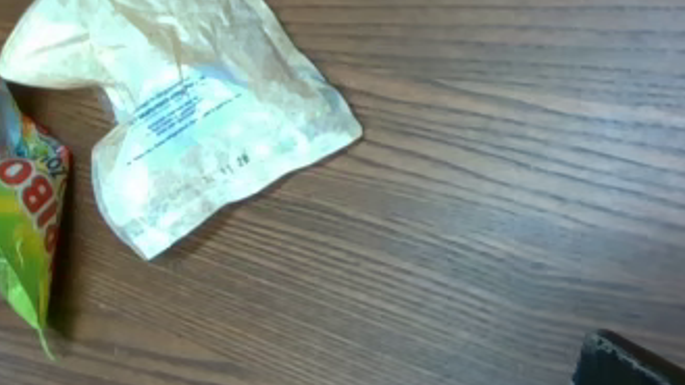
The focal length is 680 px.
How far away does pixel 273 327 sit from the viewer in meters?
0.354

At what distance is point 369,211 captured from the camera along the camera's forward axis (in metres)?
0.336

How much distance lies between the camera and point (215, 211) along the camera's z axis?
13.61 inches

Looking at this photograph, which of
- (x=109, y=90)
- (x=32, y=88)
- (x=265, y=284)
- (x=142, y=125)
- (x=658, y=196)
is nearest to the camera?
(x=658, y=196)

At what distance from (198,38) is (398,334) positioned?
0.570ft

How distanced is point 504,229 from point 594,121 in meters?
0.059

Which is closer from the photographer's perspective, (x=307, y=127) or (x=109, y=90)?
(x=307, y=127)

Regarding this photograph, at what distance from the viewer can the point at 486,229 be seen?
0.317m

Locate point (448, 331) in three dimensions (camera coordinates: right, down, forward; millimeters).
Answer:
(46, 61, 322)

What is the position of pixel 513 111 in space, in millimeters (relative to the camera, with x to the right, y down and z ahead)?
(75, -37, 313)

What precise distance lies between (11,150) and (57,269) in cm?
8.0

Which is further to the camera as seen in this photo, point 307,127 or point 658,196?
point 307,127

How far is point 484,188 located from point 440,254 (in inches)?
1.43

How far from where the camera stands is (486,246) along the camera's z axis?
31.7 centimetres

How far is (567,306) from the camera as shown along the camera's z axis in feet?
0.999

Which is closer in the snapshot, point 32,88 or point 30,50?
point 30,50

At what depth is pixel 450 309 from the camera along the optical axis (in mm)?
321

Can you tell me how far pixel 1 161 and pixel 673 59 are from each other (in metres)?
0.342

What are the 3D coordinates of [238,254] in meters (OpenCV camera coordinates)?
(-0.057, 0.033, 0.363)

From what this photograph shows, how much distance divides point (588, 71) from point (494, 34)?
43 mm

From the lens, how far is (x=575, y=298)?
303 mm

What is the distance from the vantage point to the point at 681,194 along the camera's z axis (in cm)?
28.9

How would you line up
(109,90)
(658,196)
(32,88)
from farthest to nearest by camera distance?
(32,88) → (109,90) → (658,196)
